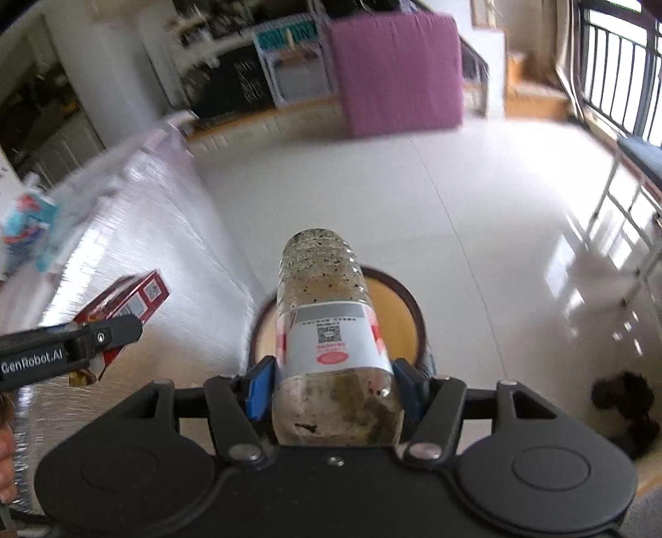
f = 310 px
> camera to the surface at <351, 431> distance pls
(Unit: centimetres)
9.9 centimetres
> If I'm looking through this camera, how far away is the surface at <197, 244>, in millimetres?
509 millimetres
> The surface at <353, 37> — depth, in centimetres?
123.2 centimetres
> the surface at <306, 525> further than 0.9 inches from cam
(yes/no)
yes
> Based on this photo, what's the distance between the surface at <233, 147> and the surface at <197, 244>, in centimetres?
176.3 centimetres
